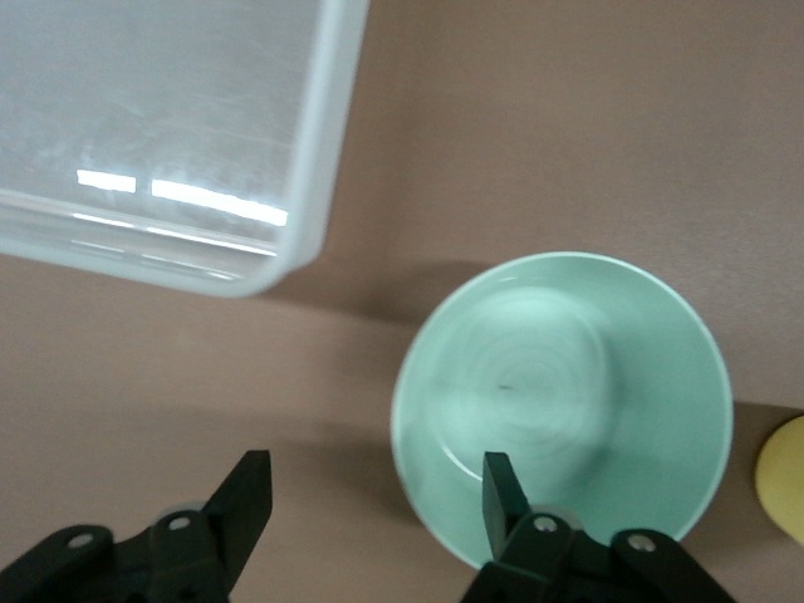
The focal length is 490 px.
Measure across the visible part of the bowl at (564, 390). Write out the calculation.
Actual span: about 12.2 cm
Edge pixels: (391, 426), (729, 380)
Apparent span = sqrt((729 - 391)^2 + (426 - 380)^2) = 341 px
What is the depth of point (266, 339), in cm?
20.6
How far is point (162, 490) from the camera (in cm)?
20.7
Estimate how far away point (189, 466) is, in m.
0.207
